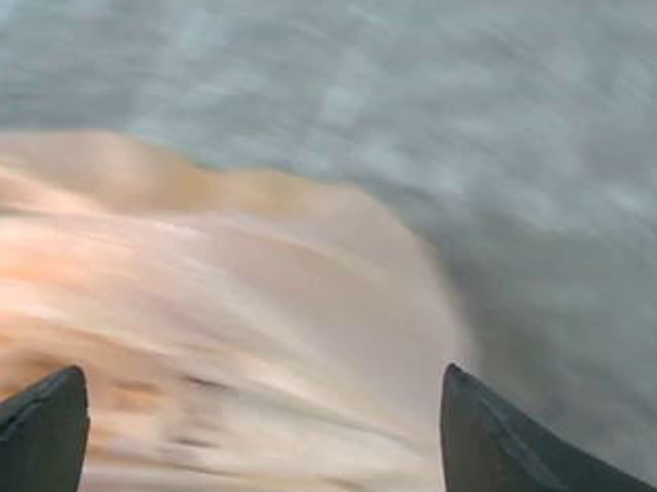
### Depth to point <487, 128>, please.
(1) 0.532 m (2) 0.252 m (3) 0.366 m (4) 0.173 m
(3) 0.366 m

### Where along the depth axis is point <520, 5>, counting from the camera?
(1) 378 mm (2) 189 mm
(1) 378 mm

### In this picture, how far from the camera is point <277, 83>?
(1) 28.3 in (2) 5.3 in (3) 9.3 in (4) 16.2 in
(4) 16.2 in

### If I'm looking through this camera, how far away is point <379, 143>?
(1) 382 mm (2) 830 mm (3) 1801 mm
(1) 382 mm

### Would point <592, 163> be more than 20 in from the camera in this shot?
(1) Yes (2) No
(2) No

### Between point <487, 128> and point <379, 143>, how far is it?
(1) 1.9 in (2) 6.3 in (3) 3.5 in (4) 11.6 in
(1) 1.9 in

